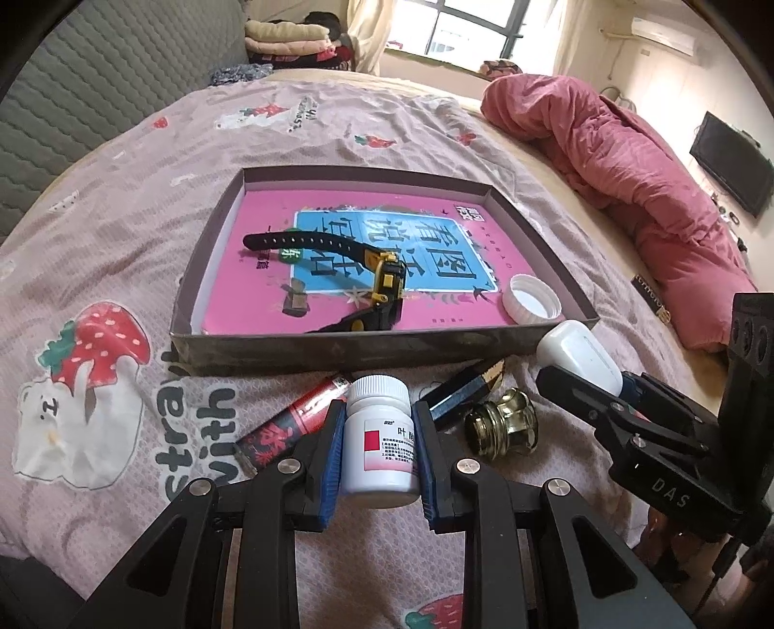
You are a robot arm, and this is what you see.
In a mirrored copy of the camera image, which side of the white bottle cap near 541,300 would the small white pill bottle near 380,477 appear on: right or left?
right
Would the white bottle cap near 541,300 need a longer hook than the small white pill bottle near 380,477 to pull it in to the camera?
yes
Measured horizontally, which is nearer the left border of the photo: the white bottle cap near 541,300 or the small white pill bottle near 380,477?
the small white pill bottle
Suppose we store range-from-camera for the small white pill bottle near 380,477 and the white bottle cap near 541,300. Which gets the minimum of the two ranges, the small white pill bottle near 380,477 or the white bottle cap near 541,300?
the small white pill bottle
